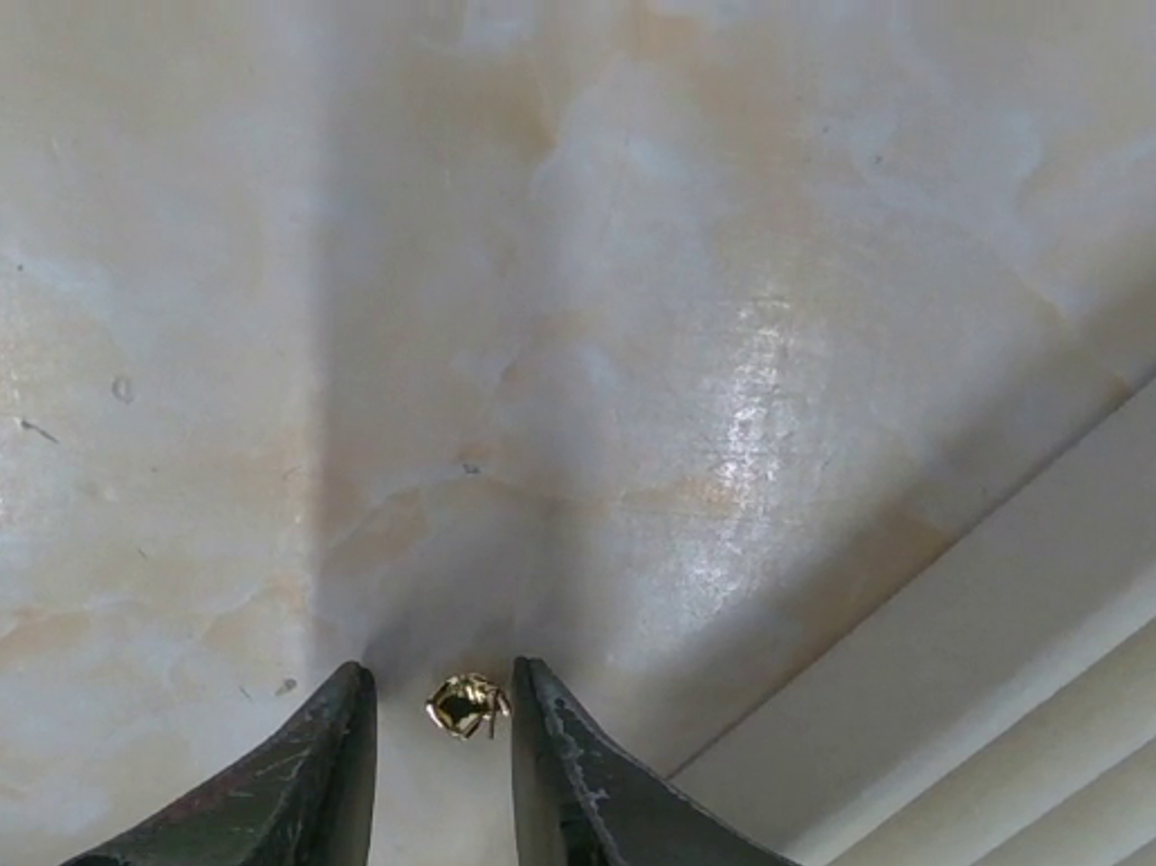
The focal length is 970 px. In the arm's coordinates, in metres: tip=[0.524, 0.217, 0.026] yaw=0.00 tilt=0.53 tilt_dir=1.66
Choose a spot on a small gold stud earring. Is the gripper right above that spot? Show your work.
Small gold stud earring: at (470, 705)
Where the gripper would land: (442, 673)
Error right in the image ≈ 0.005 m
Error up in the image ≈ -0.005 m
Image right, in the arm's axes = (cos(yaw), sin(yaw)) = (cos(0.00), sin(0.00)) = (1.000, 0.000)
Image up, in the arm's axes = (-sin(yaw), cos(yaw)) = (0.000, 1.000)
Move = error right × image right + error up × image up = 0.005 × (1.000, 0.000) + (-0.005) × (0.000, 1.000) = (0.005, -0.005) m
Target = tip + move = (0.524, 0.217) + (0.005, -0.005) = (0.529, 0.212) m
Distance to move = √(0.005² + (-0.005)²) = 0.007 m
Lined up (within 0.02 m)? 0.007 < 0.02, so yes
